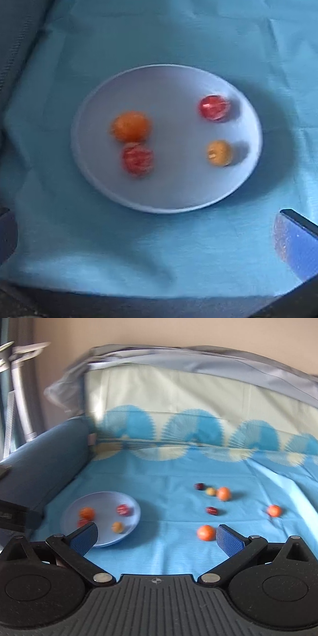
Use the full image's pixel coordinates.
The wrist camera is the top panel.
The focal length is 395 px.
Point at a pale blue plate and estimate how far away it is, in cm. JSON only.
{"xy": [159, 192], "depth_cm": 38.0}
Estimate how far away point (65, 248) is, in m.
0.343
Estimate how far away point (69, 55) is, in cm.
53.0
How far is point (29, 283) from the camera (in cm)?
32.2
